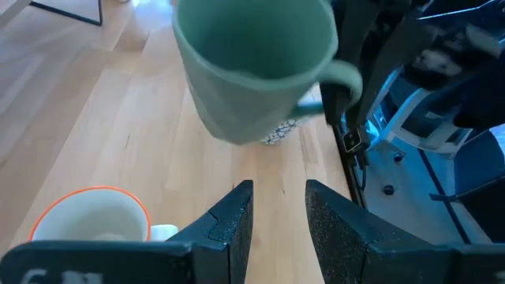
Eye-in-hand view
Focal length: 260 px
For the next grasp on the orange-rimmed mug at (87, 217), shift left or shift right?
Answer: left
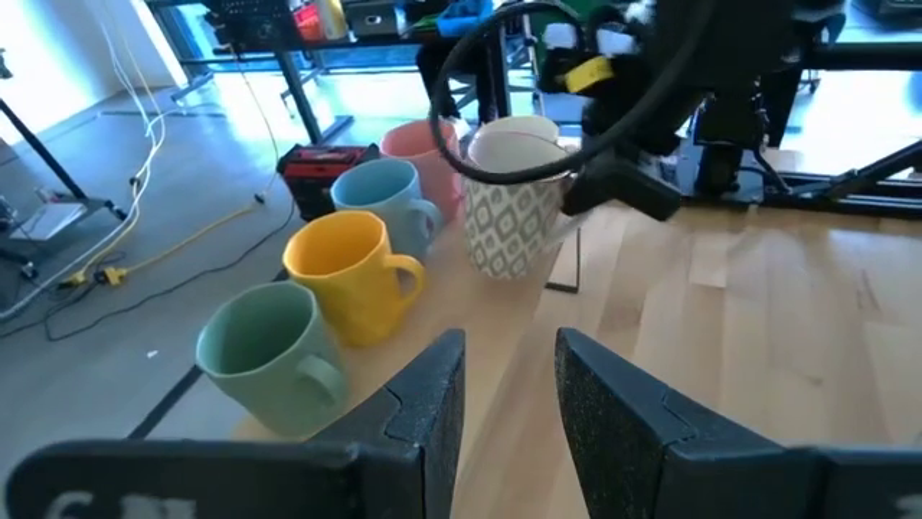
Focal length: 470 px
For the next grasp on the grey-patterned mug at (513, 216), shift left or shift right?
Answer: right
